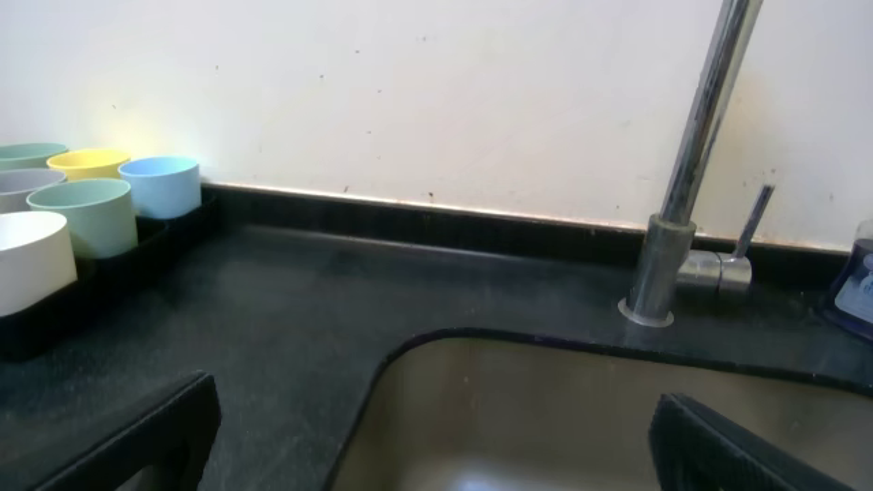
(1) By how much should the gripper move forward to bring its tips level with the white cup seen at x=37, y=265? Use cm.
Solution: Approximately 20.5 centimeters.
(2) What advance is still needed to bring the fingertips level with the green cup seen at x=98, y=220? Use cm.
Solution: Approximately 27.6 centimeters.
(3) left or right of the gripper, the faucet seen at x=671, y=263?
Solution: Right.
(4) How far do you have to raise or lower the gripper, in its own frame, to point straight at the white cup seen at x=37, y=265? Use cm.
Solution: 8.7 centimeters down.
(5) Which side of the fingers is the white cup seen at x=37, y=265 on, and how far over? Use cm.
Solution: 29.5 centimeters to the left.
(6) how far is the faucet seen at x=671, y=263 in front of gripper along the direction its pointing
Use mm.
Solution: Approximately 255 millimeters.
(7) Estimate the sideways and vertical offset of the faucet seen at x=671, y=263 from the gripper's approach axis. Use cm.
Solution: 19.3 centimeters to the right; 11.0 centimeters down.
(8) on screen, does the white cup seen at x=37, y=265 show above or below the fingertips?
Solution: Above.
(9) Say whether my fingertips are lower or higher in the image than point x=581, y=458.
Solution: Higher.
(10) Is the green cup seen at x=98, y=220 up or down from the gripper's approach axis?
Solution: Down.
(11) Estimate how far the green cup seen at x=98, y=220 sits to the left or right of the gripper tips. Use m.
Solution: 0.297 meters to the left.
